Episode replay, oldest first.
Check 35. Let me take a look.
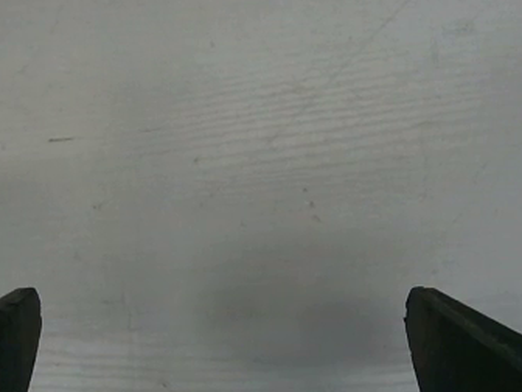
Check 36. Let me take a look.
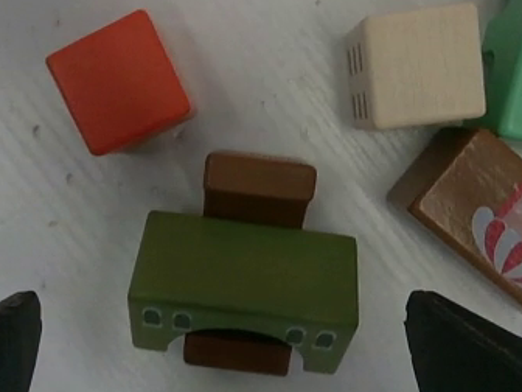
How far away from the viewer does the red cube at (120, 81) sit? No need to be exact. 16 centimetres
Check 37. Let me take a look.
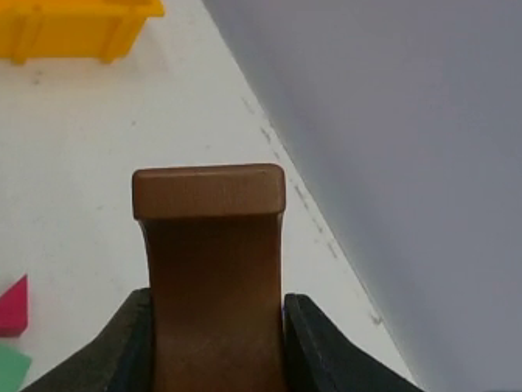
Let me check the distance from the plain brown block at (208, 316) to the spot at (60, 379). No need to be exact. 5 centimetres
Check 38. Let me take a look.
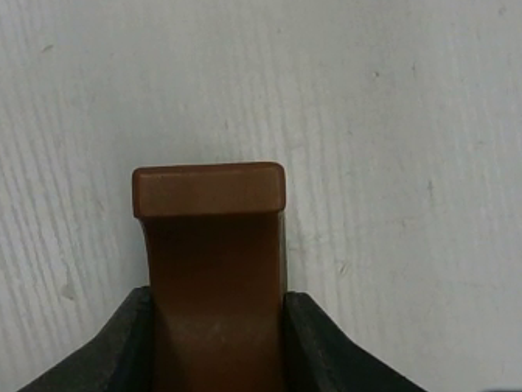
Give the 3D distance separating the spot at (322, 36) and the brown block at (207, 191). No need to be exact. 8 centimetres
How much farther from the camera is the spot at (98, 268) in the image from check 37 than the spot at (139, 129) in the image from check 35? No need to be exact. 28 centimetres
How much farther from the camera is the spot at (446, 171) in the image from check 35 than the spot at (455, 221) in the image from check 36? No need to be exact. 5 centimetres
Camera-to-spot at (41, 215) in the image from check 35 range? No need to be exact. 22 centimetres
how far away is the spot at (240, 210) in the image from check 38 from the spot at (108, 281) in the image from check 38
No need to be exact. 7 centimetres
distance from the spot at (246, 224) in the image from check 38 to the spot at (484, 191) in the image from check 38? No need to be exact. 9 centimetres
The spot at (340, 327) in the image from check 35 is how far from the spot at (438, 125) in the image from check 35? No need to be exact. 8 centimetres
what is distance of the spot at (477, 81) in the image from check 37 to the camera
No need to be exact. 58 centimetres
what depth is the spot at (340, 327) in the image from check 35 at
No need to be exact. 22 centimetres
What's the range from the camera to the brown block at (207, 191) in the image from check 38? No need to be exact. 12 centimetres
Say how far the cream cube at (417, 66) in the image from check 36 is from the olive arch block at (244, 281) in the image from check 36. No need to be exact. 7 centimetres
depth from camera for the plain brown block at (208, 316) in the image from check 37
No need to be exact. 13 centimetres
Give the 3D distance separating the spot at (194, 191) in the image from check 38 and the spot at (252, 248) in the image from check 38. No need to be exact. 2 centimetres
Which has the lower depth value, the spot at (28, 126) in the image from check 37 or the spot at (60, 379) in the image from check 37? the spot at (60, 379) in the image from check 37
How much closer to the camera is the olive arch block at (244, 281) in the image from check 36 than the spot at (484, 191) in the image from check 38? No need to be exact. 3 centimetres
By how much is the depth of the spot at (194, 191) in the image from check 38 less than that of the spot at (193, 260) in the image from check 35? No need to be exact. 10 centimetres
